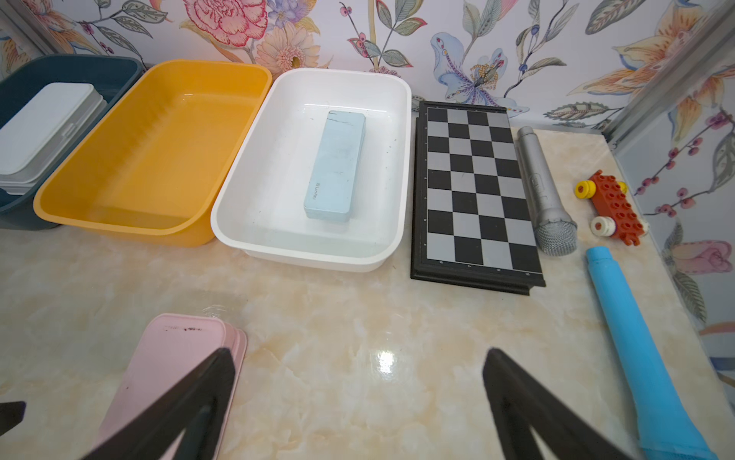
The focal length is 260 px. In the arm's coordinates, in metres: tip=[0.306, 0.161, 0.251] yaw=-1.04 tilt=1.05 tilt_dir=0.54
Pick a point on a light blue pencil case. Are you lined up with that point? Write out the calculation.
Light blue pencil case: pixel (335, 163)
Where the gripper would land if lowered straight down: (365, 393)
Gap right in the image: about -0.043 m
Gap up in the image: about 0.275 m
Image right, in the arm's axes = (cos(yaw), sin(yaw)) = (cos(-1.04), sin(-1.04)) = (0.506, -0.862)
Image up, in the arm's axes = (-sin(yaw), cos(yaw)) = (0.862, 0.506)
Move = gap right * image right + gap up * image up = -0.043 * (0.506, -0.862) + 0.275 * (0.862, 0.506) = (0.215, 0.176) m
New position = tip + move = (0.306, 0.161) + (0.215, 0.176) = (0.521, 0.337) m
Distance to move = sqrt(0.215^2 + 0.176^2) = 0.278 m
Lined up (within 0.02 m)? 0.278 >= 0.02, so no
